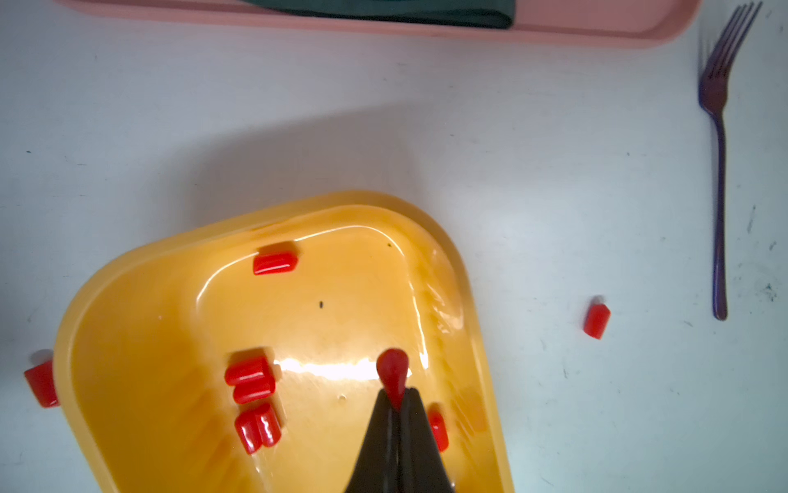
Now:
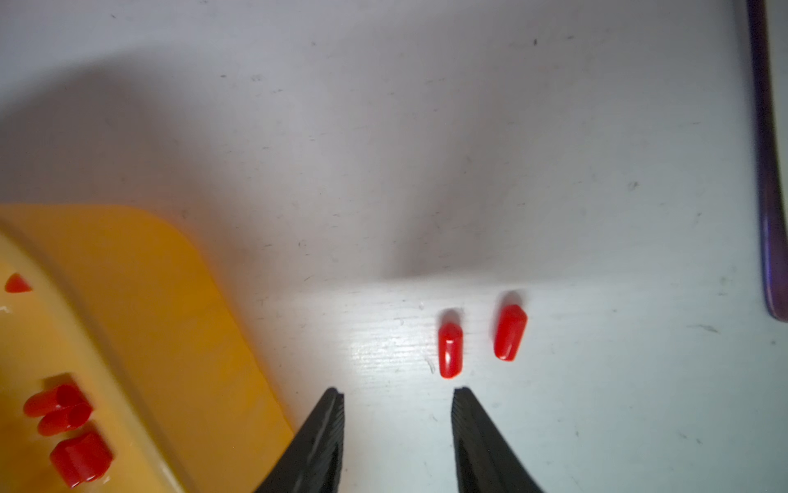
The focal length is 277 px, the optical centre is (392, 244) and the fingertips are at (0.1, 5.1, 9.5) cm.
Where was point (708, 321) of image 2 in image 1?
[688, 319]
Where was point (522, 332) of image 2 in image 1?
[607, 321]
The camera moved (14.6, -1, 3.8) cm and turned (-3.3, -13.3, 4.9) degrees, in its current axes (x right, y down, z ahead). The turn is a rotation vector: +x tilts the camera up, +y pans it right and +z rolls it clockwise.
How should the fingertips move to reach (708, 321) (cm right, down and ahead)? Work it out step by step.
In image 1: (688, 319)
Lens distortion: small
Without the rotation = (688, 319) rotated by (3.3, 13.3, -4.9) degrees = (877, 289)
Shift in x = 877 − 708 = 169 px
Pixels from centre = 877 − 392 = 485 px
Depth = (focal length × move right − pixels from centre × move ahead) / shift = (277 × 14.6 − 485 × 3.8) / 169 = (4044.2 − 1843) / 169 = 2201.2 / 169 = 13.0 cm
Right of the camera ≈ 14.9 cm
Down from the camera ≈ 3.4 cm
From the fingertips = (right, down, depth) − fingertips = (14.9, 3.4, 13.0) − (0.1, 5.1, 9.5) = (14.8, -1.7, 3.5) cm
Would closing now pinch that exact spot? no
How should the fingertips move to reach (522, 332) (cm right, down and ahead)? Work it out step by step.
In image 1: (607, 321)
Lens distortion: small
Without the rotation = (607, 321) rotated by (3.3, 13.3, -4.9) degrees = (738, 295)
Shift in x = 738 − 522 = 216 px
Pixels from centre = 738 − 392 = 346 px
Depth = (focal length × move right − pixels from centre × move ahead) / shift = (277 × 14.6 − 346 × 3.8) / 216 = (4044.2 − 1314.8) / 216 = 2729.4 / 216 = 12.6 cm
Right of the camera ≈ 5.9 cm
Down from the camera ≈ 3.7 cm
From the fingertips = (right, down, depth) − fingertips = (5.9, 3.7, 12.6) − (0.1, 5.1, 9.5) = (5.8, -1.4, 3.1) cm
Would closing now pinch that exact spot? no
